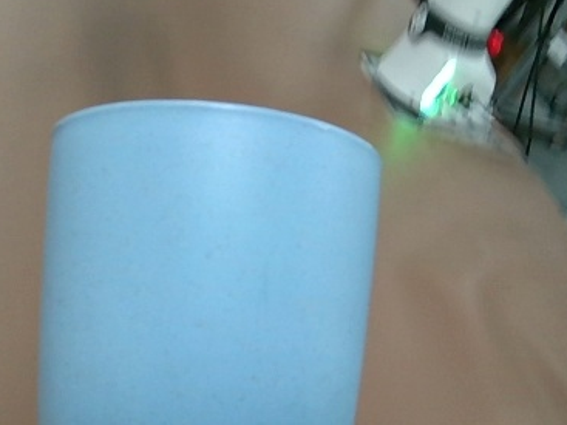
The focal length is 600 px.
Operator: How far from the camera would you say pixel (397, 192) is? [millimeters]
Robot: 824 millimeters.
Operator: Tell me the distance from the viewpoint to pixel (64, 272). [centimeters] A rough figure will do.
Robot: 13 centimeters.
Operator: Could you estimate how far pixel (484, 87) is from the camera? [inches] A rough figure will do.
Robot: 42 inches.
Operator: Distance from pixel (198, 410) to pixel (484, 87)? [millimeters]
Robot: 1050 millimeters.
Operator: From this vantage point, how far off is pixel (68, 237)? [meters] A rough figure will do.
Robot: 0.13 meters.
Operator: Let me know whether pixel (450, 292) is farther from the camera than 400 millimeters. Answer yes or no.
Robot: Yes.
